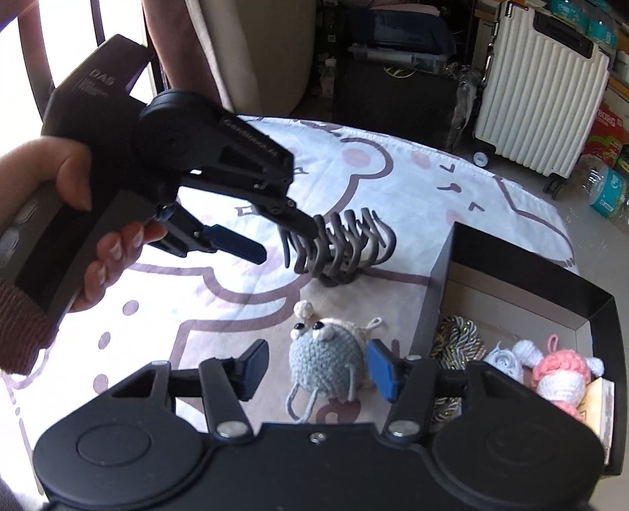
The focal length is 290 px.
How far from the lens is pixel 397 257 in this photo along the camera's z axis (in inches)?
11.51

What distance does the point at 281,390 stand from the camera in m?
0.209

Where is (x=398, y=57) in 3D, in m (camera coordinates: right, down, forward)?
(0.212, -0.588, 0.620)

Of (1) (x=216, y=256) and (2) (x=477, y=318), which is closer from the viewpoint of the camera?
(2) (x=477, y=318)

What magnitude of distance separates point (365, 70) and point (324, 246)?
69.0 cm

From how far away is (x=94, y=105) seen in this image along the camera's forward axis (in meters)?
0.083

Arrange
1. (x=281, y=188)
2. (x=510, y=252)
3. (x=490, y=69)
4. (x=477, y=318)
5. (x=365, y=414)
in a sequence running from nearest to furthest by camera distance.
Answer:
(x=281, y=188)
(x=365, y=414)
(x=510, y=252)
(x=477, y=318)
(x=490, y=69)

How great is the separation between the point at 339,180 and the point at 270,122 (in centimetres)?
22.7

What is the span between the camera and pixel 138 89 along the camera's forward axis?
19.25 inches

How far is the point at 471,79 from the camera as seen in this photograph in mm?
648

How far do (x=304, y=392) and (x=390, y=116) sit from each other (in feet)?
2.524

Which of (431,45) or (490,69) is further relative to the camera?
(431,45)

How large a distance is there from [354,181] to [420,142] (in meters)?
0.520

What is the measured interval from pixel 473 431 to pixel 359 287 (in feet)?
0.720

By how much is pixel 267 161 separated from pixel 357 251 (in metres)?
0.117

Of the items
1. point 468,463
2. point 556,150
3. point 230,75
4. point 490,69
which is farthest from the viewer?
point 556,150

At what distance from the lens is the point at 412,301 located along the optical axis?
10.21 inches

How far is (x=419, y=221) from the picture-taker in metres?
0.330

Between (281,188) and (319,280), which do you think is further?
(319,280)

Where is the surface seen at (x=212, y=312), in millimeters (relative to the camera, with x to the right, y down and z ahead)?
(-97, 35, 249)

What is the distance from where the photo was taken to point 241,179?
157 millimetres

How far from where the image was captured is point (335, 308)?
254mm

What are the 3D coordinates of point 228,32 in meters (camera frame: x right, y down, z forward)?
(-0.171, -0.447, 0.386)
